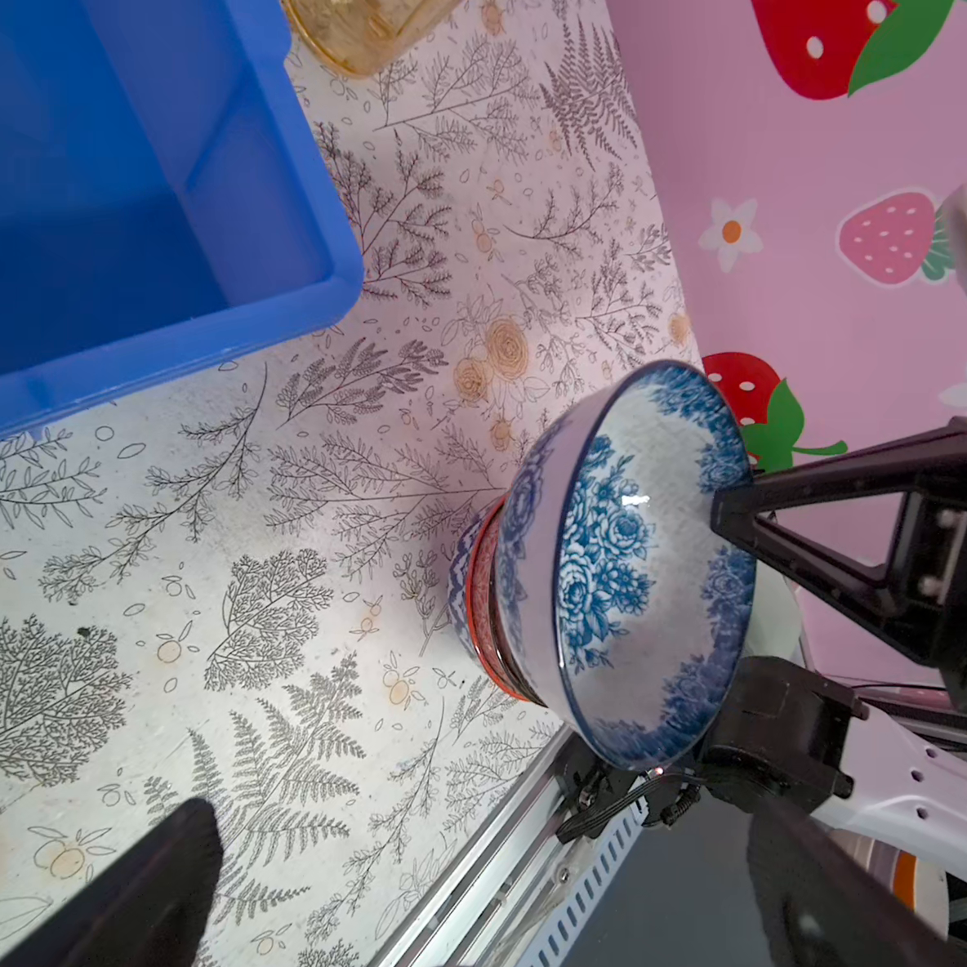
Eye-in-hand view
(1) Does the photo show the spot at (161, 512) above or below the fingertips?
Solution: The spot at (161, 512) appears above the fingertips in the photo.
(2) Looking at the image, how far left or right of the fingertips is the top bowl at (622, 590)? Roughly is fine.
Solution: For the top bowl at (622, 590): 6 centimetres to the right.
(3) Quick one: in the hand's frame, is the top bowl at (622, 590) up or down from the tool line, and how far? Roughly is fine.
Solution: The TCP, moving up or down in the gripper frame to center on the top bowl at (622, 590), needs to go 4 centimetres down.
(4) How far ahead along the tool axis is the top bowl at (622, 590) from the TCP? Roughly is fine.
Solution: 12 centimetres forward.
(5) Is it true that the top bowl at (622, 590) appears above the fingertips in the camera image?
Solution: Yes.
